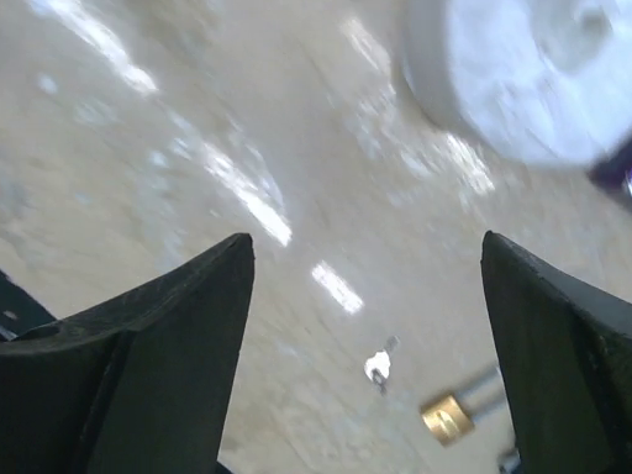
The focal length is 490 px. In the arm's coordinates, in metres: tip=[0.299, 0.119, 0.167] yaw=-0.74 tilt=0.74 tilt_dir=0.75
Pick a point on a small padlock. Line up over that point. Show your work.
Small padlock: pixel (451, 421)
Going straight down, the gripper lands at: (352, 178)
Offset right in the picture ≈ 0.065 m
Offset up in the picture ≈ -0.166 m
Picture right, in the arm's axes = (cos(yaw), sin(yaw)) = (cos(-0.74), sin(-0.74)) = (0.738, -0.674)
Picture up, in the arm's axes = (-sin(yaw), cos(yaw)) = (0.674, 0.738)
Move = offset right × picture right + offset up × picture up = 0.065 × (0.738, -0.674) + (-0.166) × (0.674, 0.738) = (-0.064, -0.166) m
Goal = tip + move = (0.299, 0.119) + (-0.064, -0.166) = (0.235, -0.047) m
Distance to move = √((-0.064)² + (-0.166)²) = 0.178 m
Lined up to begin with (within 0.02 m)? 0.178 ≥ 0.02, so no
